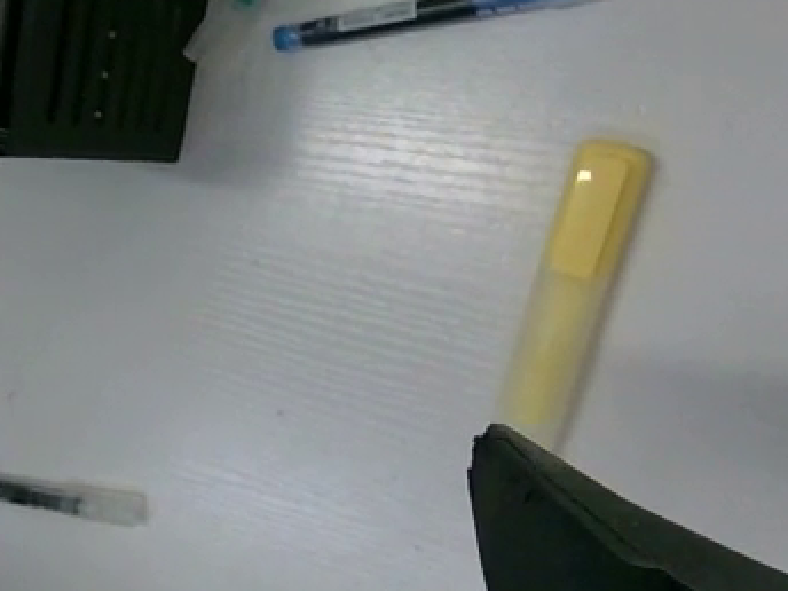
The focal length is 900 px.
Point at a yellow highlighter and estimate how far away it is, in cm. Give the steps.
Pixel: (596, 211)
Edge pixels: (536, 281), (606, 302)
Apparent size = √((606 − 536)² + (302 − 281)²) = 73 px
Physical size ≈ 2.4 cm
Depth = focal length × physical size ÷ apparent size = 900 × 2.4 ÷ 73 = 29.6 cm
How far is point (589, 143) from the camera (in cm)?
30.0
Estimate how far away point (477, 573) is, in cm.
34.4
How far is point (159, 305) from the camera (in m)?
0.395
